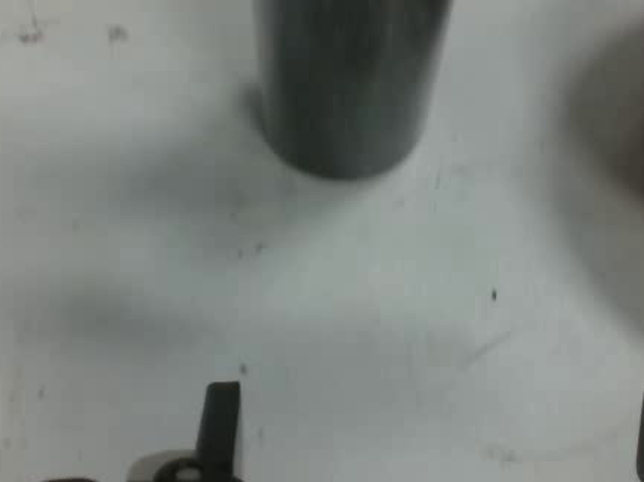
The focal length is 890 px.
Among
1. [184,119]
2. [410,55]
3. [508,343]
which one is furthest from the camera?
[184,119]

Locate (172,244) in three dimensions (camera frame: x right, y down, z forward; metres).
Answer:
(-0.055, 0.001, 0.326)

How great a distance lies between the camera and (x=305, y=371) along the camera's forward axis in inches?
12.11

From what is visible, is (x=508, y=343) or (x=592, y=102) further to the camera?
(x=592, y=102)

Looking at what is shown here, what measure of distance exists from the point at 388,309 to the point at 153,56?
0.14 meters

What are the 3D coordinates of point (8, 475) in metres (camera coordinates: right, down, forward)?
(-0.103, 0.077, 0.291)

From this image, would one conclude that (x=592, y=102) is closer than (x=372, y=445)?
No

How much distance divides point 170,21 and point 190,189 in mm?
79

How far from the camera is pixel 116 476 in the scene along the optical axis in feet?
0.96

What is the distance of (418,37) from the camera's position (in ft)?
0.90

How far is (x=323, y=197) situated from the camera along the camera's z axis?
0.34 m

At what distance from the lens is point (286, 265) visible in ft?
1.06

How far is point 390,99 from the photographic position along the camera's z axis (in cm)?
29.6

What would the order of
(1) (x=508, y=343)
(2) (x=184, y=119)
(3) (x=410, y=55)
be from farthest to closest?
(2) (x=184, y=119)
(1) (x=508, y=343)
(3) (x=410, y=55)

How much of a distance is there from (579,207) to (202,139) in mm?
144

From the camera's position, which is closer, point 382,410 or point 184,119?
point 382,410

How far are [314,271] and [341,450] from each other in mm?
65

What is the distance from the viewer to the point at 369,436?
0.30 meters

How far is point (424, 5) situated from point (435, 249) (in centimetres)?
9.8

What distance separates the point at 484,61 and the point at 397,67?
0.09m

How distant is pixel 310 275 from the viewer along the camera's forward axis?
12.70 inches

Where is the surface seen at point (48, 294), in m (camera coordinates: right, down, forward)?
(-0.098, 0.019, 0.318)

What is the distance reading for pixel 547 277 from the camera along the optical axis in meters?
0.32
